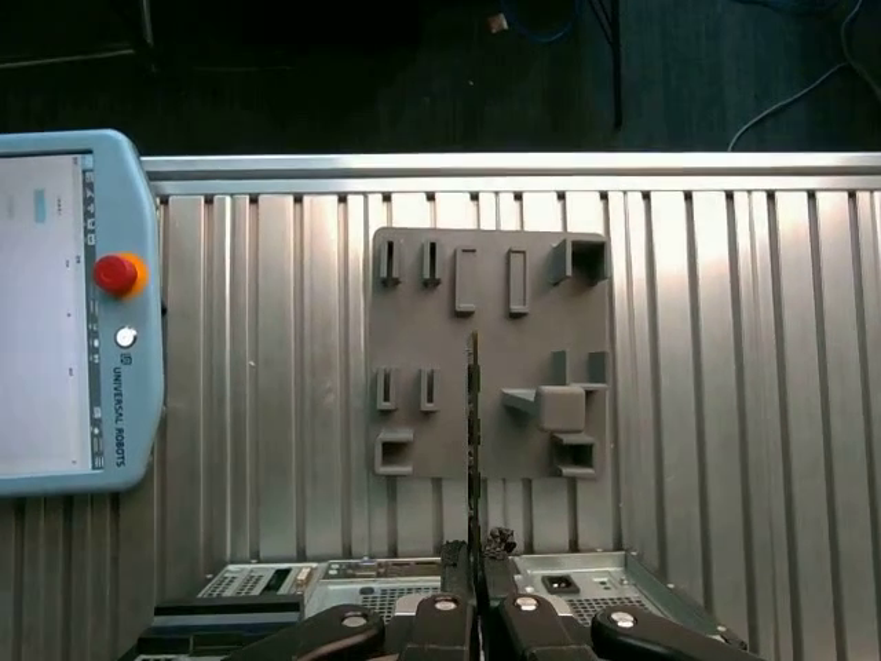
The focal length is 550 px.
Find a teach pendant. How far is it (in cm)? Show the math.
Location: (69, 305)
Edge pixels: (82, 131), (82, 492)
Apparent size = 492 − 131 = 361 px
True size ≈ 29.1 cm
Depth = focal length × true size / apparent size = 550 × 29.1 / 361 = 44.3 cm
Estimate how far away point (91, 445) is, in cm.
43.2
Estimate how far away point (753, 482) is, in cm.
48.3
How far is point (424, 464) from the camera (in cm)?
46.9
